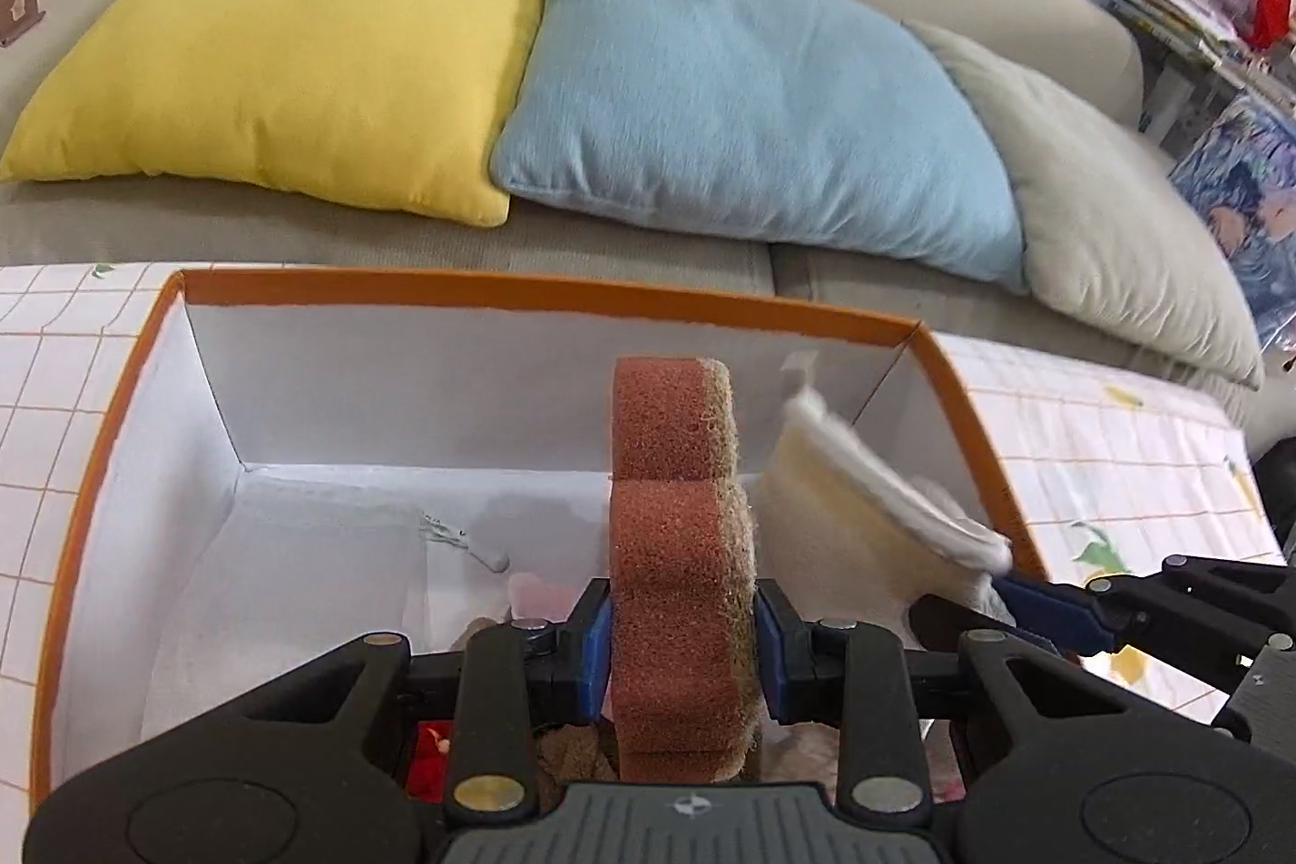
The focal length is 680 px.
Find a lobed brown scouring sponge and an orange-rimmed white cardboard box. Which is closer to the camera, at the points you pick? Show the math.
Lobed brown scouring sponge: pixel (678, 556), depth ≈ 13.7 cm
Orange-rimmed white cardboard box: pixel (542, 302), depth ≈ 22.7 cm
Depths: 13.7 < 22.7
Answer: lobed brown scouring sponge
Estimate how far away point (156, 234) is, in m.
0.330
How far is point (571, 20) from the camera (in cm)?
41.1
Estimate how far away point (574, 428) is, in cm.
28.5
